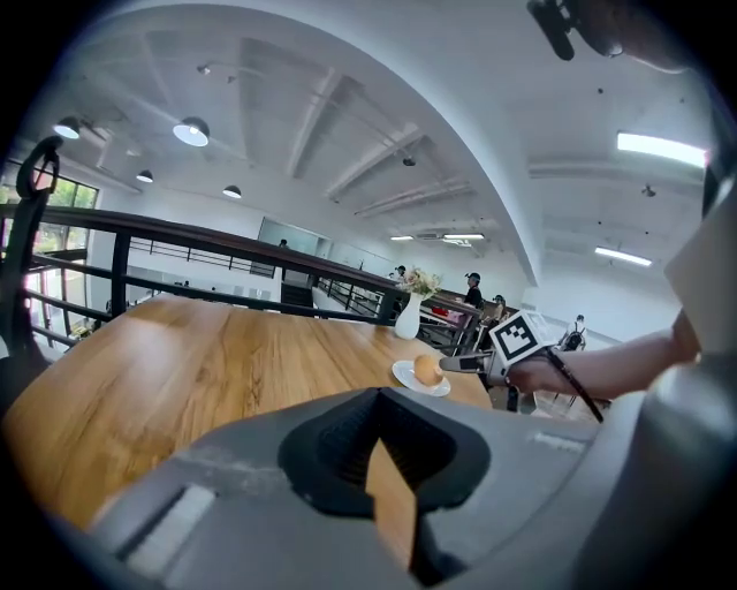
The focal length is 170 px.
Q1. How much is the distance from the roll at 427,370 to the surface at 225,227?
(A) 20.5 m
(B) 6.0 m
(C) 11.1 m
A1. B

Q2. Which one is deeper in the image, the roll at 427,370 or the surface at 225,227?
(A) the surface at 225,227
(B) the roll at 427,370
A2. A

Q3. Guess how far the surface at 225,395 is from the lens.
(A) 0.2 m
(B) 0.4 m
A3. A

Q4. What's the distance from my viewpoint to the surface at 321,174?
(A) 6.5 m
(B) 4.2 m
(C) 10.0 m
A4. B

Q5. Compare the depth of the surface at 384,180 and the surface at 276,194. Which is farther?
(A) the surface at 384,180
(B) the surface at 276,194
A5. B

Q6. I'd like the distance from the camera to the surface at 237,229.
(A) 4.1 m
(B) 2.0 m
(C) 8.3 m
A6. A

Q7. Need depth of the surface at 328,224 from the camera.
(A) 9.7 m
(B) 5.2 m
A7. B

